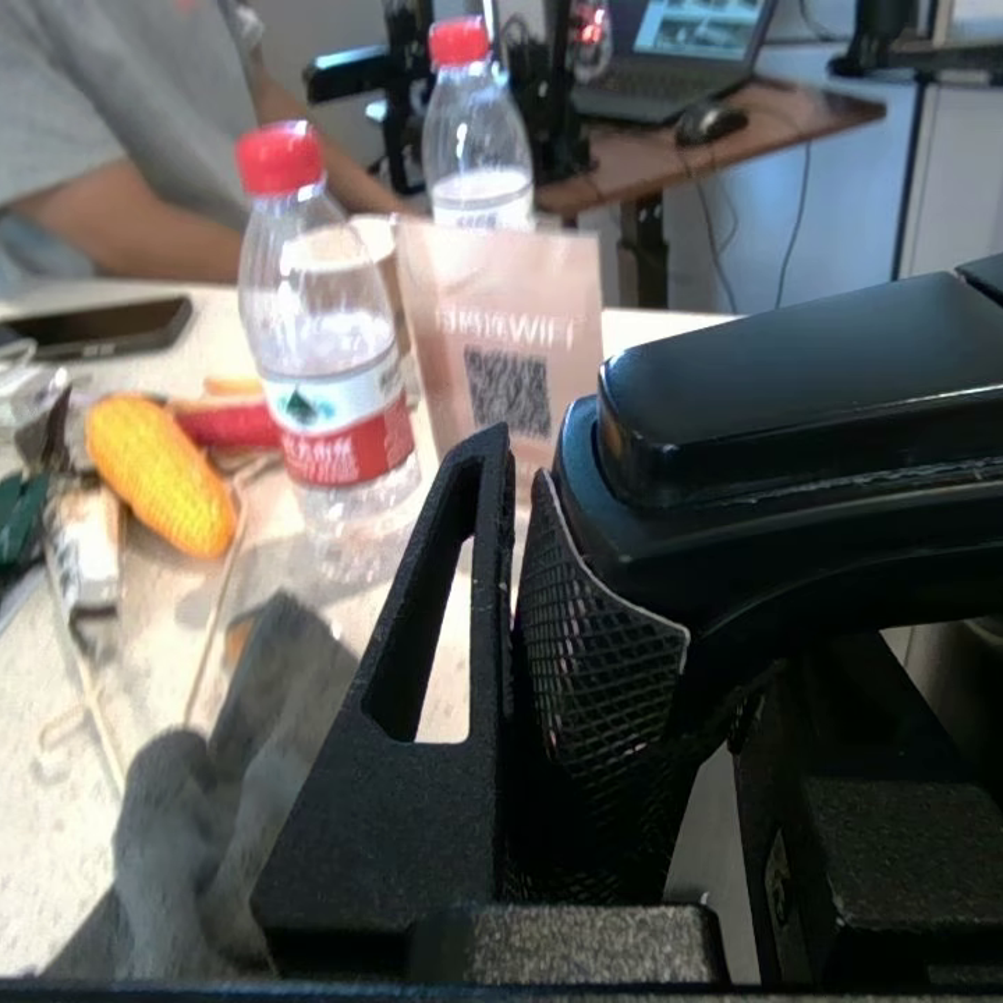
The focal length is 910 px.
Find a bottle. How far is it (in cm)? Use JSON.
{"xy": [315, 311], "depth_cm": 37.1}
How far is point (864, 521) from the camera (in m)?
0.070
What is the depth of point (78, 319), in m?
0.732
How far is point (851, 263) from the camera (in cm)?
177.6
